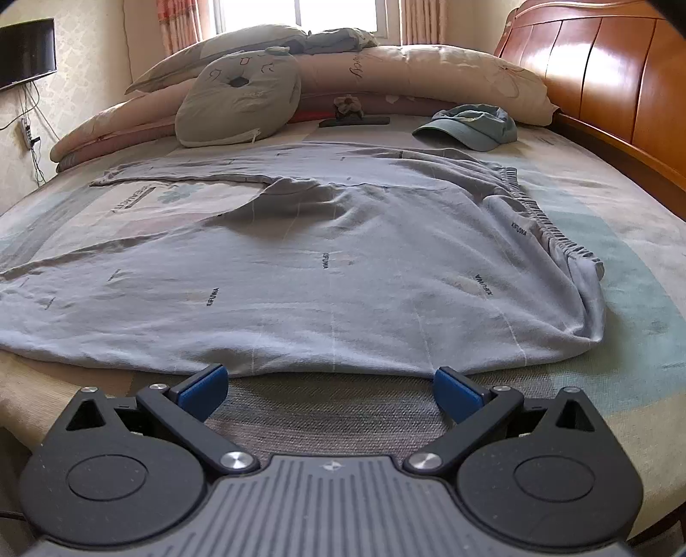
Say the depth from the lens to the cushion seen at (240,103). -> 23.1 in
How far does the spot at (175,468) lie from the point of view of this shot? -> 2.0 in
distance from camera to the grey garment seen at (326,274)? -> 8.5 in
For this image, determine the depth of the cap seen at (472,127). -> 19.4 in
